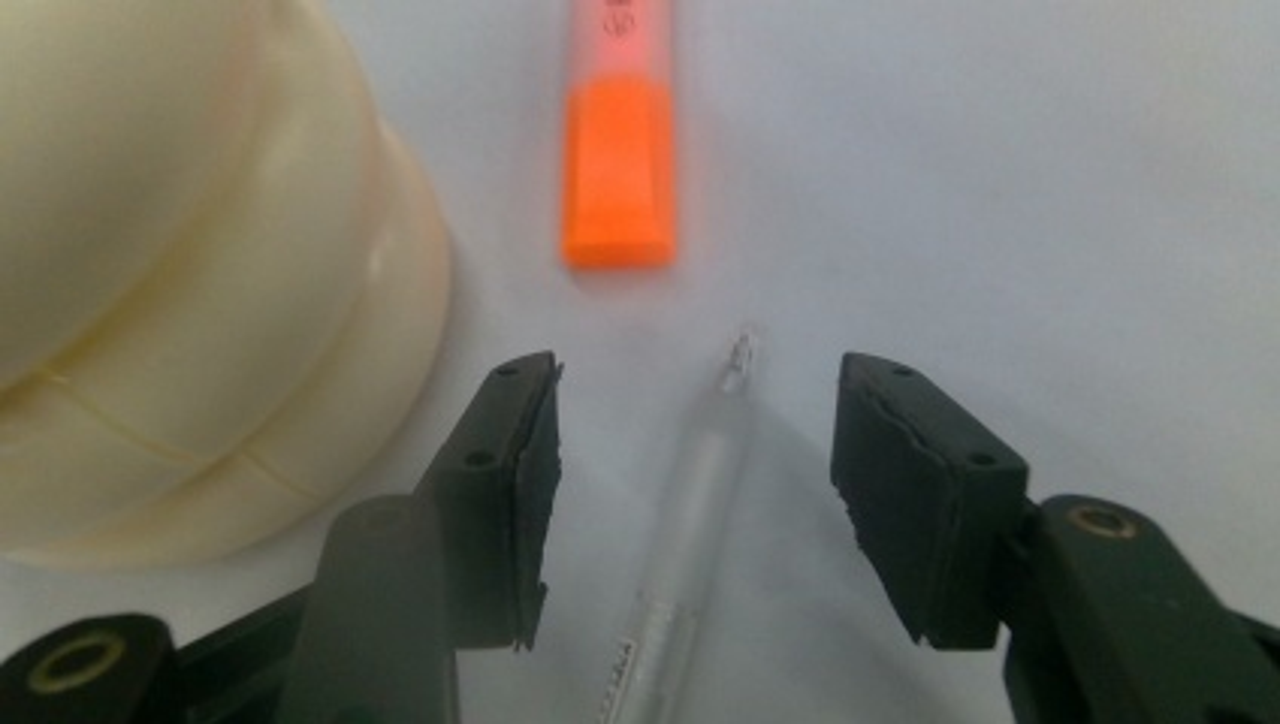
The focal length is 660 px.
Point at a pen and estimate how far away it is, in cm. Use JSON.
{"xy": [656, 647], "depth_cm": 11.7}
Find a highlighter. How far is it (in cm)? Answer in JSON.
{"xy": [620, 146], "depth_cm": 13.9}
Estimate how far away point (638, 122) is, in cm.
14.0
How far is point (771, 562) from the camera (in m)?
0.121
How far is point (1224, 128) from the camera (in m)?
0.146
